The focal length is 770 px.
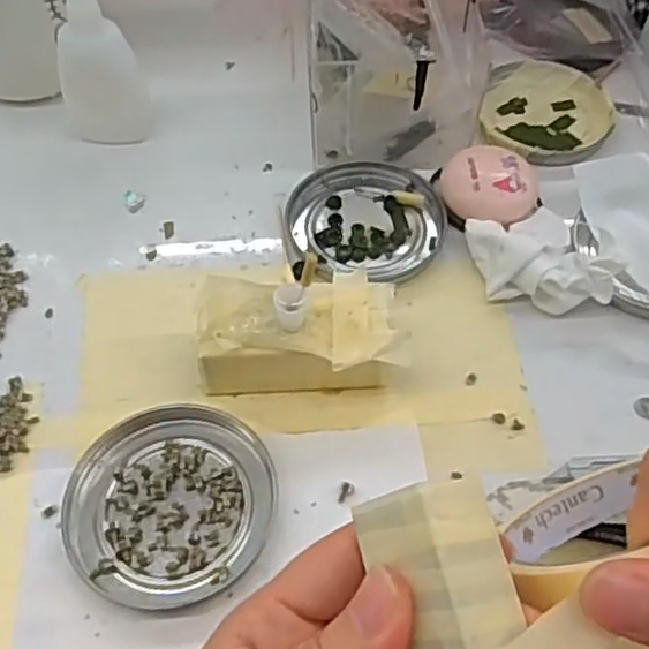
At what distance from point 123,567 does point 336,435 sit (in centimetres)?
9.6

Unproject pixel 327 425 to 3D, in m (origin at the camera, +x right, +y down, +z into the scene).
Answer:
(0.002, 0.043, 0.327)

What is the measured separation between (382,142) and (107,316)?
0.168 metres

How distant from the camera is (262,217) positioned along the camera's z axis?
39.6cm

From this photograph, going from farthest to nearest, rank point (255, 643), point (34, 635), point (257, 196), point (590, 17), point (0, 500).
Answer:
point (590, 17) > point (257, 196) > point (0, 500) > point (34, 635) > point (255, 643)

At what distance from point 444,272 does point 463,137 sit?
3.45 inches

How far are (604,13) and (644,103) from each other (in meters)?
0.087

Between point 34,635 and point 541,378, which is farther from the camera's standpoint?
point 541,378

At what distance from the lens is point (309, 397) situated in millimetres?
336

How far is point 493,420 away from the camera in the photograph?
32.9 cm

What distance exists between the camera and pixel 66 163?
41.8 cm

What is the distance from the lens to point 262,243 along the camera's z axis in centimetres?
38.5

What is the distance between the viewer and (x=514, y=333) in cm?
35.6

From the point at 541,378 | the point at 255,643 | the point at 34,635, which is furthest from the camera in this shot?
the point at 541,378

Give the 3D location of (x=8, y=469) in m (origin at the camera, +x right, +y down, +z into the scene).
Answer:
(-0.127, 0.058, 0.318)

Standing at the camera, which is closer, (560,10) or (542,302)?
(542,302)

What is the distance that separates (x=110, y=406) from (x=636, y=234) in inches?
10.46

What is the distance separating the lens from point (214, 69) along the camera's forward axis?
0.464 m

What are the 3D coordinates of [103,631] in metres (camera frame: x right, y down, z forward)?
(-0.079, 0.109, 0.283)

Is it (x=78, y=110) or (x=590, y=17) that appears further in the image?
(x=590, y=17)

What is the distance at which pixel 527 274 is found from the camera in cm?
35.3

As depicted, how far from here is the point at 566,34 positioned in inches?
18.57

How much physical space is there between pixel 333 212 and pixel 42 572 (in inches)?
8.28
